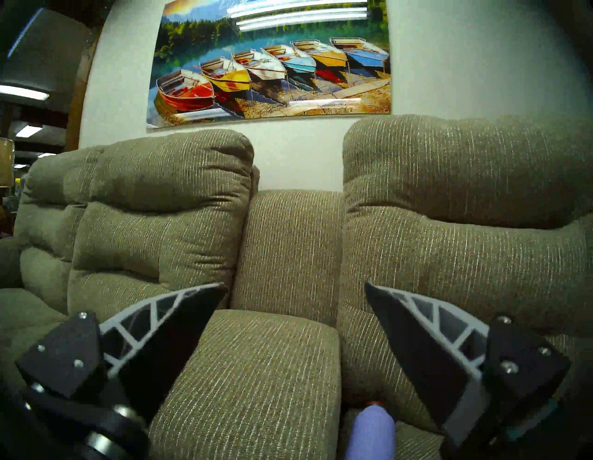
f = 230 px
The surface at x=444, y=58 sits 75.7 centimeters from the camera.
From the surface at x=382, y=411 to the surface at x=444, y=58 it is 117.1 centimeters.
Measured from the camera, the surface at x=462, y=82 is 75.0 centimeters away.
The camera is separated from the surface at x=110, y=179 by 64.9 centimeters.
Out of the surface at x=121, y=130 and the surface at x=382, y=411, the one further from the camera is the surface at x=121, y=130.
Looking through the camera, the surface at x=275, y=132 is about 95.0 centimeters away.
